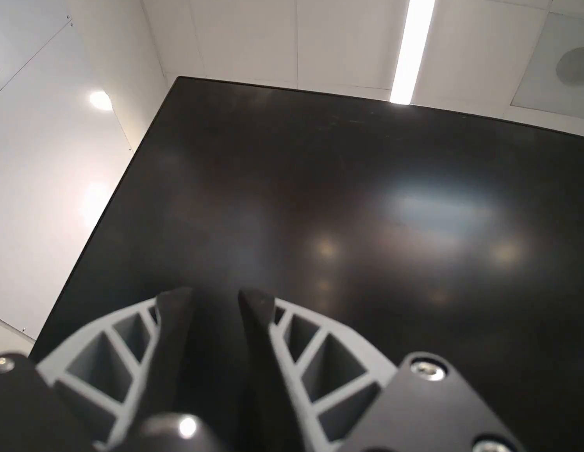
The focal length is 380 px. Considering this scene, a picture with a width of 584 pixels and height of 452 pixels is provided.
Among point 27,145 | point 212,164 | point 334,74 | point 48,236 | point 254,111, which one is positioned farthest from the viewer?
point 334,74

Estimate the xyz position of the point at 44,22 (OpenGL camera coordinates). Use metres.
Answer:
(-1.006, 0.849, -1.309)

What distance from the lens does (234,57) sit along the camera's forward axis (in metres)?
2.213

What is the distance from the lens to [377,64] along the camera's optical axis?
210.1 cm

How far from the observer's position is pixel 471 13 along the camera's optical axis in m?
1.756

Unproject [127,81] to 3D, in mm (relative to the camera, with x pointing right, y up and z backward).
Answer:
(-923, 834, -1999)

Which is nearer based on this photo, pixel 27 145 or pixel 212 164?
pixel 212 164

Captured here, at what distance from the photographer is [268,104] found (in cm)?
26.5

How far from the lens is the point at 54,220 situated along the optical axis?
1636 millimetres

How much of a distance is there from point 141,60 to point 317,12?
1069 millimetres

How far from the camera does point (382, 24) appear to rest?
1.892m

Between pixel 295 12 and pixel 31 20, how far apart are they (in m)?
1.297

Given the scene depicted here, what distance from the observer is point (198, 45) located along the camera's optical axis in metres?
2.183

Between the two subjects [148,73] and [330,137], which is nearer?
[330,137]

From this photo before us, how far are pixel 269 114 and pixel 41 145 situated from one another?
1.622 m

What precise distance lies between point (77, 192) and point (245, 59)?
1.264 meters

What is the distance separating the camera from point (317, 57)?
6.969ft
